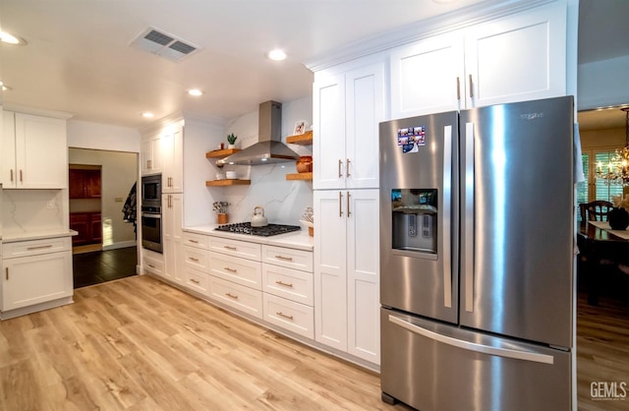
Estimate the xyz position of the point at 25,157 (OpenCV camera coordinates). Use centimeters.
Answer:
(-357, -59, 353)

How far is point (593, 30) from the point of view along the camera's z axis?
6.73ft

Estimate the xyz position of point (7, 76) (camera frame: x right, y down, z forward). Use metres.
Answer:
(-2.76, -1.16, 2.58)

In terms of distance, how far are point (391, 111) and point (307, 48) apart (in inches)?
32.5

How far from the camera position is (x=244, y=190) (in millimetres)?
4168

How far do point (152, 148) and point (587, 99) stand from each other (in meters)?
5.41

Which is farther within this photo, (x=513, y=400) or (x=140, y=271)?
(x=140, y=271)

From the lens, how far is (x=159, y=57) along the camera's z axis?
7.52ft

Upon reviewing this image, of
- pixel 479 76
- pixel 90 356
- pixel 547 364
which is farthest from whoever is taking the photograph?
pixel 90 356

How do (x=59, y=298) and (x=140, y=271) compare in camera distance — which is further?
(x=140, y=271)

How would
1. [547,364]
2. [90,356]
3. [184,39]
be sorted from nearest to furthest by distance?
[547,364], [184,39], [90,356]

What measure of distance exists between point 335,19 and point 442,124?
0.95m

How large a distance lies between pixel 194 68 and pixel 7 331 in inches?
128

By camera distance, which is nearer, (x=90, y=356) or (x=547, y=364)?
(x=547, y=364)

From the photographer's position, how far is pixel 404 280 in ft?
5.78

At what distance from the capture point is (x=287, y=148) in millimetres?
3285

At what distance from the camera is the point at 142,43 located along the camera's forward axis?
2061 mm

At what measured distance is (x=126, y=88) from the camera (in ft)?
9.61

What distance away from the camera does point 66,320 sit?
3172 millimetres

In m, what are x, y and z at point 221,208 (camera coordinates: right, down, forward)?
(-1.40, 0.05, 4.33)

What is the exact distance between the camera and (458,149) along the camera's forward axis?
1.58 metres

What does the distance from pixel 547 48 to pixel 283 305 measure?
2.60 metres

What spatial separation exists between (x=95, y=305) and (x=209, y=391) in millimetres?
2553
